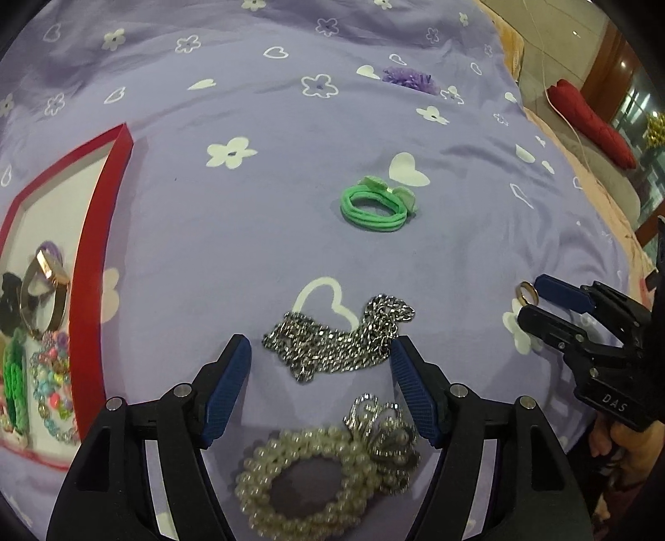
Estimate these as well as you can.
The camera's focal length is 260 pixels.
Depth of the spot at x=462, y=190 from the viewer?
=> ~194 millimeters.
Pick the farther one: the spot at x=229, y=234 or the spot at x=255, y=112.
=> The spot at x=255, y=112.
camera to the spot at x=476, y=79 distance pls
=> ~394 millimeters.
Could you estimate how far the spot at x=237, y=427 is from the camera?
=> ~98 millimeters.
What's the depth to the spot at x=352, y=113?
=> ~224 millimeters.
